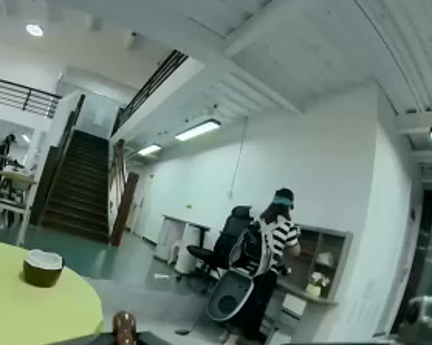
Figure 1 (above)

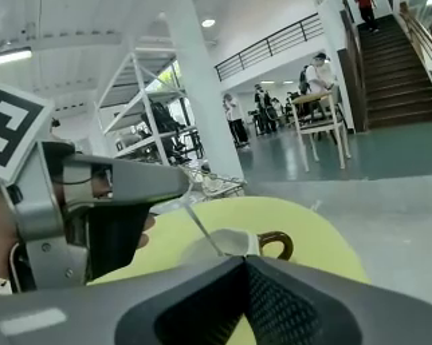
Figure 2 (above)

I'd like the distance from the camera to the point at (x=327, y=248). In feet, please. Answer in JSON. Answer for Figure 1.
{"estimate_ft": 7}
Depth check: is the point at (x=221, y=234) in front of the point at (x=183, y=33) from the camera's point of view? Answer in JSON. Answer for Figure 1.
{"estimate": false}
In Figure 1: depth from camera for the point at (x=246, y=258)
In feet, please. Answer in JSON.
{"estimate_ft": 7}
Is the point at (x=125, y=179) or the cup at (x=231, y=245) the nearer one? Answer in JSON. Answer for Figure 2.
{"estimate": "point at (x=125, y=179)"}
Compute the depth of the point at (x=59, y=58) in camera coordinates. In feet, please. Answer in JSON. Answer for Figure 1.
{"estimate_ft": 17}
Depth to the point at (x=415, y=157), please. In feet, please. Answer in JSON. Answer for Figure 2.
{"estimate_ft": 4}
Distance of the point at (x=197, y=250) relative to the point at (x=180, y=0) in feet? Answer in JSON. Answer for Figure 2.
{"estimate_ft": 8}
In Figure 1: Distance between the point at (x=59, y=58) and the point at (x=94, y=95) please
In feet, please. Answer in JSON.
{"estimate_ft": 5}
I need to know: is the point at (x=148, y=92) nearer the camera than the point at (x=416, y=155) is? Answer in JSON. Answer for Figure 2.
{"estimate": false}
